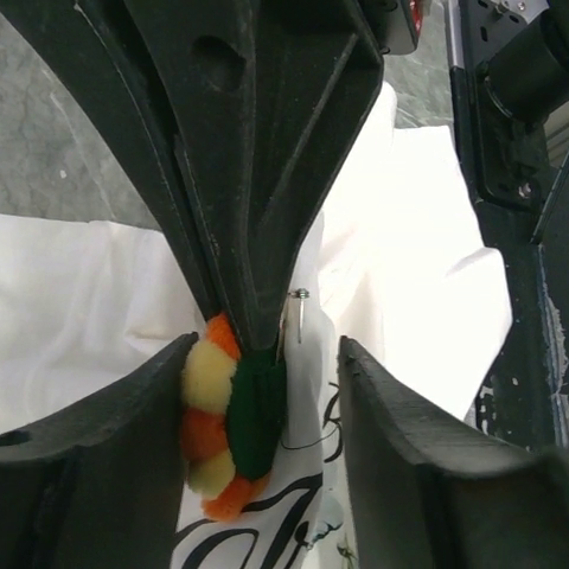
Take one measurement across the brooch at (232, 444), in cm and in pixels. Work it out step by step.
Real size ≈ 4.9 cm
Edge pixels: (230, 521), (235, 341)
Size in the image = sqrt((235 - 230)^2 + (521 - 341)^2) = 180 px
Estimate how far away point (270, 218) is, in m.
0.117
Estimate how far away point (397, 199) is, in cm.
31.2
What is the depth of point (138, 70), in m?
0.086
